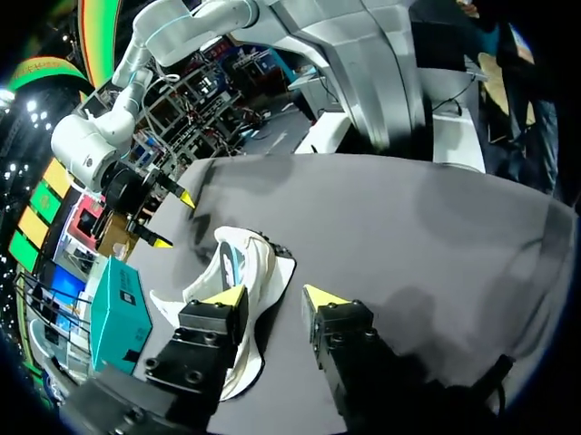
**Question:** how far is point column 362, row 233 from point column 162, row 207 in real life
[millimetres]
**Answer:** approximately 932mm

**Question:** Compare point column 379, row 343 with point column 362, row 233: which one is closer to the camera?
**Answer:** point column 379, row 343

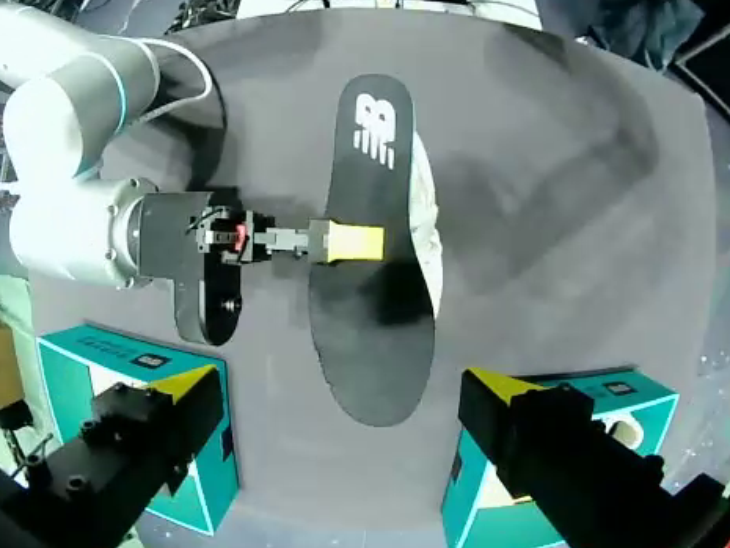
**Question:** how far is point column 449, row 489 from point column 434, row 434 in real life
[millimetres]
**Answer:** approximately 125mm

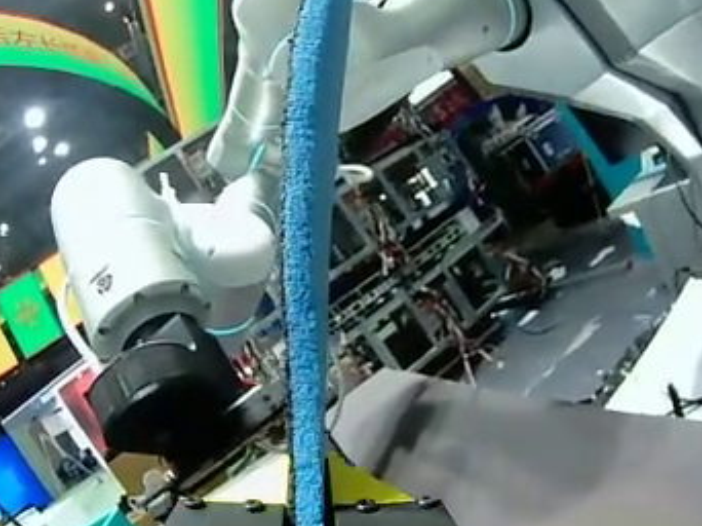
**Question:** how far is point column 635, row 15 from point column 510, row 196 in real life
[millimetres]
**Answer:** approximately 4888mm

